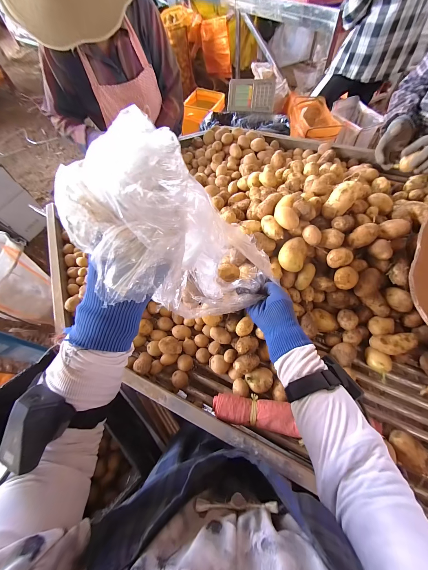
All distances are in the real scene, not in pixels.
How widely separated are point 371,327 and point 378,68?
1.505 meters

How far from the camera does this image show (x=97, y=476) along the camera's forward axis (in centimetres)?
63.1

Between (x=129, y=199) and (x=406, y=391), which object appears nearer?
(x=129, y=199)

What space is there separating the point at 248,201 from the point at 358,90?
1360mm

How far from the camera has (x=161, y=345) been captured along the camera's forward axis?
0.519 metres

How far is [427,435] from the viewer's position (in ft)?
1.462

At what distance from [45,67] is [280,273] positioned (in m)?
0.931

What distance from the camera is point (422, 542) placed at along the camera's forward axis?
0.585 ft

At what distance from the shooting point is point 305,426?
294 millimetres

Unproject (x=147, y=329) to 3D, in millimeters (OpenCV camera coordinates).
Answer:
(-164, 110, 562)

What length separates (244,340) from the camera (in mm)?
496

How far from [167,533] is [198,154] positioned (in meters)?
0.965

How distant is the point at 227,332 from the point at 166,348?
0.468 ft

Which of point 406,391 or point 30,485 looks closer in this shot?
point 30,485

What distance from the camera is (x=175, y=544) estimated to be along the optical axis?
0.184m

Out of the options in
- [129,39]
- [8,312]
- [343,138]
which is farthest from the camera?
[343,138]

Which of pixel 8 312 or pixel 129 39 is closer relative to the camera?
pixel 129 39

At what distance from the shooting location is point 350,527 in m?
0.213

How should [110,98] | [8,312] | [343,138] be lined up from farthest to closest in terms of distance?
[343,138] → [8,312] → [110,98]

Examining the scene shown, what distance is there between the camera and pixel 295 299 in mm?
526

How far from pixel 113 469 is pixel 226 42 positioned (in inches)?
120.64

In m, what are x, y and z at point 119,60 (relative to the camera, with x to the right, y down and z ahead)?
(-0.284, -0.677, 0.686)

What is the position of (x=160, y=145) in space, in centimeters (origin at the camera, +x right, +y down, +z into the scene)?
(-3.6, -9.5, 15.5)
